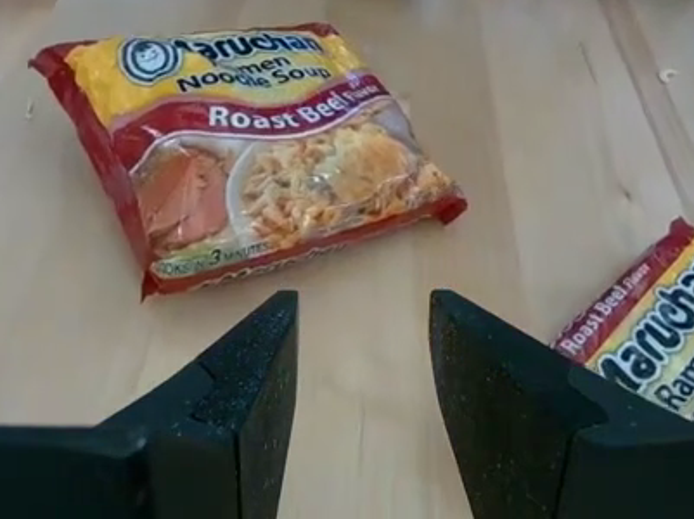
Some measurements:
For the arm to point straight at the red roast-beef packet, its up/down shift in the gripper's own frame is 0.7 centimetres up.
